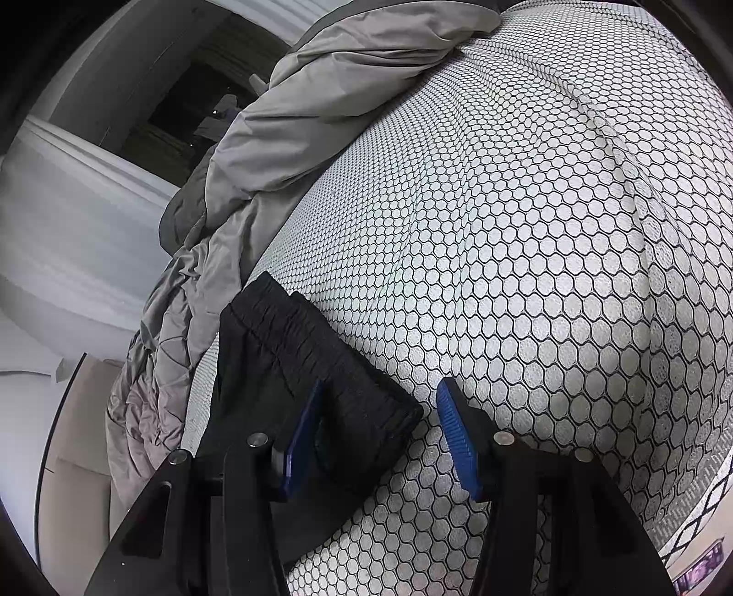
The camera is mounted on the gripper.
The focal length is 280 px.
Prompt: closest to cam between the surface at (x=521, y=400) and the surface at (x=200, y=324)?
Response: When the surface at (x=521, y=400) and the surface at (x=200, y=324) are compared by distance to the camera, the closer is the surface at (x=521, y=400).

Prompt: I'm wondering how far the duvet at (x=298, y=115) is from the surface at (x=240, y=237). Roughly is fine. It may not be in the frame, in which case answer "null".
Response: The segment joining the surface at (x=240, y=237) and the duvet at (x=298, y=115) has a length of 27 centimetres.

